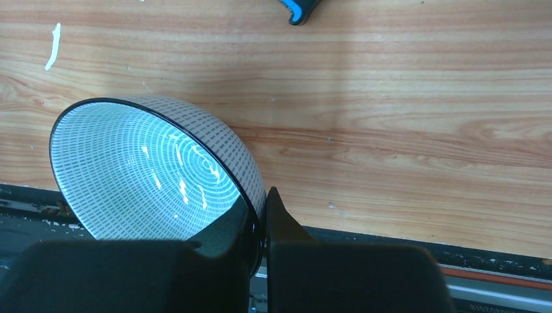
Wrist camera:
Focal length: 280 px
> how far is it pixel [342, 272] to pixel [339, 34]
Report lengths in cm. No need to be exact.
As the crow flies, pixel [342, 272] to pixel [339, 34] is 13cm.
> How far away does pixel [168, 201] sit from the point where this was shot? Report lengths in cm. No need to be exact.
From the lens, pixel [168, 201] is about 17cm away.
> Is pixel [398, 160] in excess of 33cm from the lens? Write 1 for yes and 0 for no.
0
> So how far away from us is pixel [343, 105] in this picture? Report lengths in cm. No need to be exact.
Pixel [343, 105] lies at roughly 15cm from the camera.
